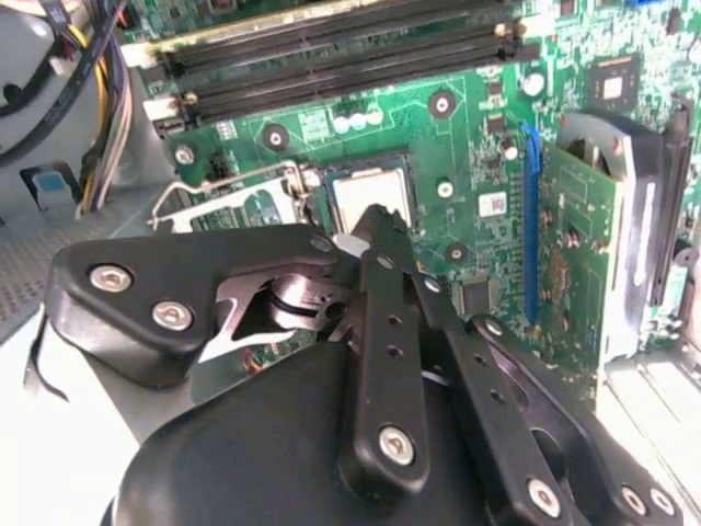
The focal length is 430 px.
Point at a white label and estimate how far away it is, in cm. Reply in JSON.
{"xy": [493, 203], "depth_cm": 21.2}
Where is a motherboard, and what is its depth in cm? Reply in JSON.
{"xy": [296, 110], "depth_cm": 19.2}
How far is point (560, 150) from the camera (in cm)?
16.7
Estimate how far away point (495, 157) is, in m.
0.201
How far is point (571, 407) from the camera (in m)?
0.099
